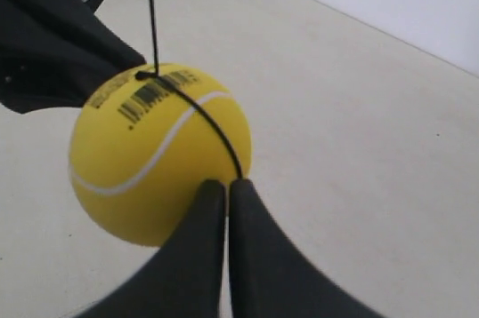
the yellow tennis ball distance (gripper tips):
30 mm.
